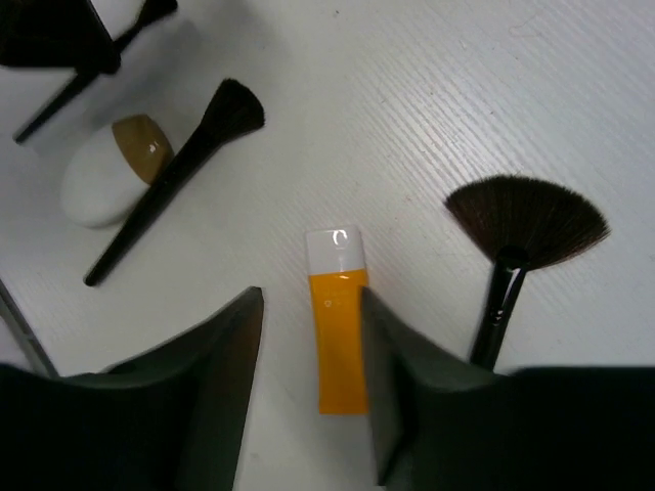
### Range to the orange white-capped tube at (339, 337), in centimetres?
The depth of the orange white-capped tube at (339, 337) is 23.9 cm.

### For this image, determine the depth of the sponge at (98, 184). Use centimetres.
In this image, the depth of the sponge at (98, 184) is roughly 28.2 cm.

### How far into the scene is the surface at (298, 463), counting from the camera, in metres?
The camera sees the surface at (298, 463) at a depth of 0.266 m.

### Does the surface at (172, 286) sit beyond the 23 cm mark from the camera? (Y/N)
Y.

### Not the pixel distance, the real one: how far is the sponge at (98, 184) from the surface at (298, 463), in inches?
The estimated distance from the surface at (298, 463) to the sponge at (98, 184) is 9.4 in.

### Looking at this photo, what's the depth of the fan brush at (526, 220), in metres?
The distance from the camera to the fan brush at (526, 220) is 0.213 m.

